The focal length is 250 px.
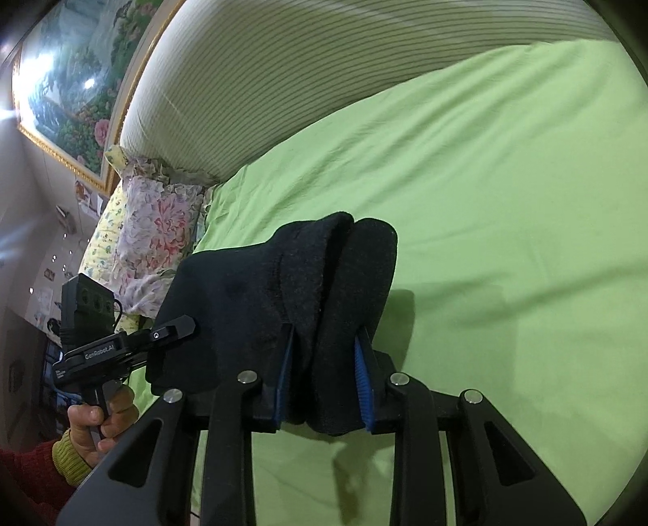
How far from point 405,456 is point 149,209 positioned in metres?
0.766

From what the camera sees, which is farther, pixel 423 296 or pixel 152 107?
pixel 152 107

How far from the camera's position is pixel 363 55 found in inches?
12.17

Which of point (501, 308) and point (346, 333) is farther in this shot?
point (501, 308)

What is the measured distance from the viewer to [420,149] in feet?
0.922

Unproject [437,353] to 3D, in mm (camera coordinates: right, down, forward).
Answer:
(97, 72, 180)

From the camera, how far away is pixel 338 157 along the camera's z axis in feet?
1.197

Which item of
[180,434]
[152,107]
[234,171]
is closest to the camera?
[180,434]

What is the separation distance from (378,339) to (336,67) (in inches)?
17.25

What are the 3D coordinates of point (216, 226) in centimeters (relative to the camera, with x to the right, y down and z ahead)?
(-25.1, -9.5, 55.8)

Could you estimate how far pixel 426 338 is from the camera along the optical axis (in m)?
0.192

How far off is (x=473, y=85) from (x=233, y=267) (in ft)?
1.351

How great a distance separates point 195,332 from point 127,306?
53.4cm

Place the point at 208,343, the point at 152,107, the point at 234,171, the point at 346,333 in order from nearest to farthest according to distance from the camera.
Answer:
1. the point at 346,333
2. the point at 208,343
3. the point at 152,107
4. the point at 234,171

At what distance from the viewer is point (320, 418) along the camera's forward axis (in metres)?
0.121

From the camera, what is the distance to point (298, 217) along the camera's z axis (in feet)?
1.258

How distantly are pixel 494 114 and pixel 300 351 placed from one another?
356 mm

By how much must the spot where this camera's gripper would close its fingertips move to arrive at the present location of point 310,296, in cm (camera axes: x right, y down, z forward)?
(-0.7, -1.9, 0.8)

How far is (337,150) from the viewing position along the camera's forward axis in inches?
14.46

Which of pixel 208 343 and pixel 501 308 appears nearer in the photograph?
pixel 501 308

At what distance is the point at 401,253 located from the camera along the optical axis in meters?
0.244

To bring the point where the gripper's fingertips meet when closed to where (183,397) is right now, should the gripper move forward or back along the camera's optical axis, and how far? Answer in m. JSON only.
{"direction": "back", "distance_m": 0.062}

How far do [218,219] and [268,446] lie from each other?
500mm

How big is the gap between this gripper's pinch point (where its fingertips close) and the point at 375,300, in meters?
0.035

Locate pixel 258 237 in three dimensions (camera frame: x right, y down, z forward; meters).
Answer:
(-0.109, -0.050, 0.427)

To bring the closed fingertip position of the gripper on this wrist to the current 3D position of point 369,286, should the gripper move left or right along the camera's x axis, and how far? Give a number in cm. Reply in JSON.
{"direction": "right", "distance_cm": 2.6}

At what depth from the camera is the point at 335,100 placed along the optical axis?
0.398 m
